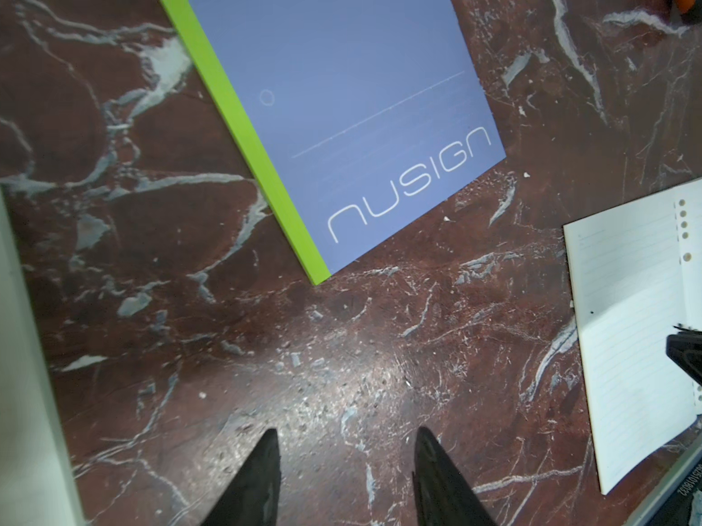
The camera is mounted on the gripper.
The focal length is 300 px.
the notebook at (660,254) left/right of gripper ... right
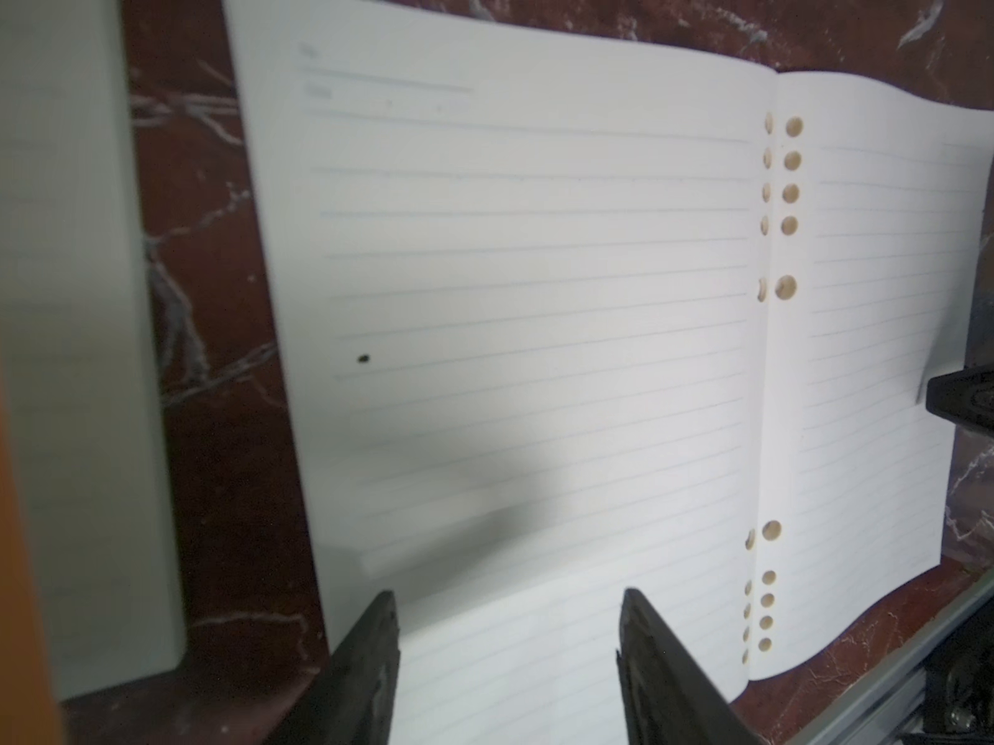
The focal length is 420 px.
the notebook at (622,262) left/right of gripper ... right
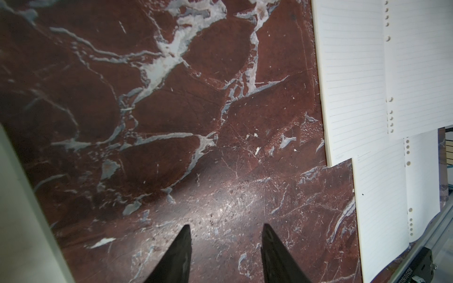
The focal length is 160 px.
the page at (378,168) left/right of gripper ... right
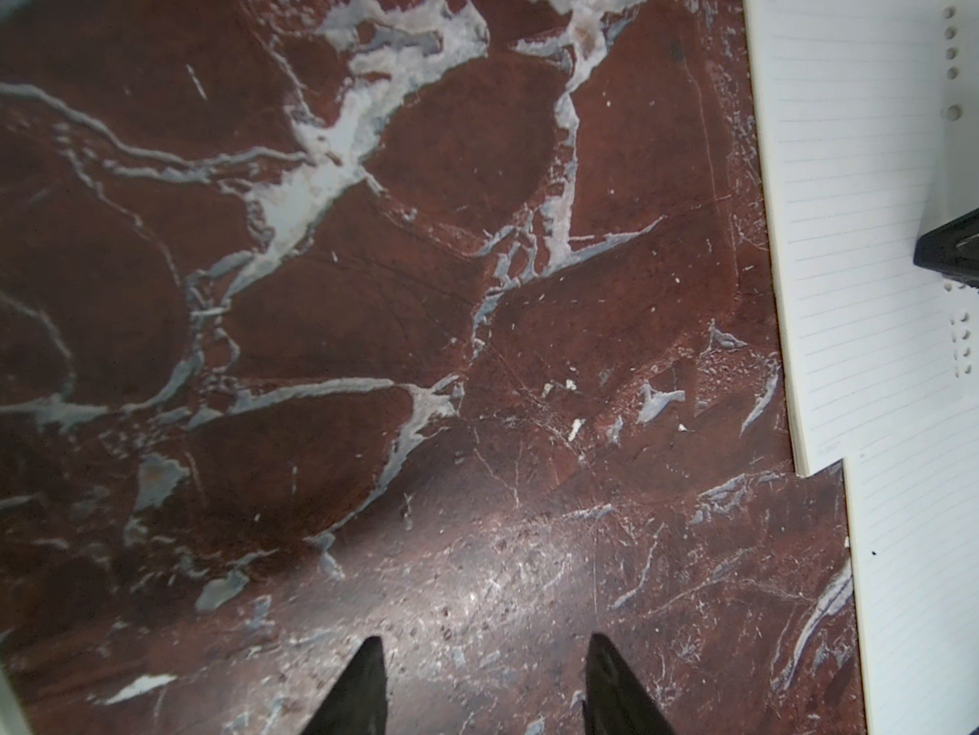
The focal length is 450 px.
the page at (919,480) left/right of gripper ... right
